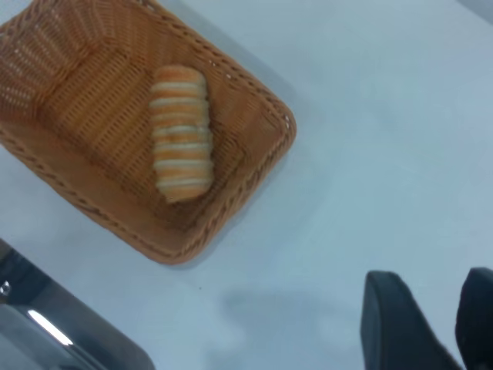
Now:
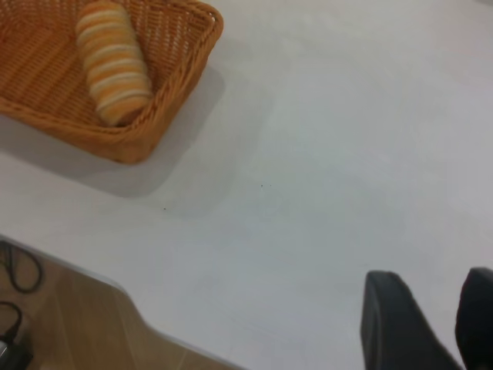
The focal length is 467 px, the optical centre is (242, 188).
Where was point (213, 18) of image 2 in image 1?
[287, 124]
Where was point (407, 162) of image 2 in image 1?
[444, 290]
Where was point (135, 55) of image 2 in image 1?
[202, 139]
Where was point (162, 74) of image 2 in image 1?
[227, 140]
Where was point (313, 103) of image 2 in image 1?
[371, 200]
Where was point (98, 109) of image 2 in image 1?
[158, 185]
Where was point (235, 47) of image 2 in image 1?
[309, 112]
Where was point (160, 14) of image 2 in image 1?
[236, 92]
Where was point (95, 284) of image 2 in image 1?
[130, 347]
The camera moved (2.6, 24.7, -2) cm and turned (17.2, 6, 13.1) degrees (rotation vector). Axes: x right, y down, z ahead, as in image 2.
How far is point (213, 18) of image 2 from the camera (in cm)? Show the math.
Match in image 1: (287, 124)
Lens distortion: small
Without the rotation = (287, 124) rotated by (-17.2, -6, -13.1) degrees = (239, 261)
Disparity in y = 261 - 18 = 243 px
Pixels from centre = 261 - 188 = 73 px
Depth = (focal length × move down - pixels from centre × move ahead) / disparity = (467 × 24.7 - 73 × (-2)) / 243 = (11534.9 - (-146)) / 243 = 11680.9 / 243 = 48.1 cm
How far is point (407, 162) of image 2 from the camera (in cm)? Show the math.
Match in image 1: (444, 290)
Lens distortion: small
Without the rotation = (444, 290) rotated by (-17.2, -6, -13.1) degrees = (441, 394)
Disparity in y = 394 - 162 = 232 px
Pixels from centre = 394 - 188 = 206 px
Depth = (focal length × move down - pixels from centre × move ahead) / disparity = (467 × 24.7 - 206 × (-2)) / 232 = (11534.9 - (-412)) / 232 = 11946.9 / 232 = 51.5 cm
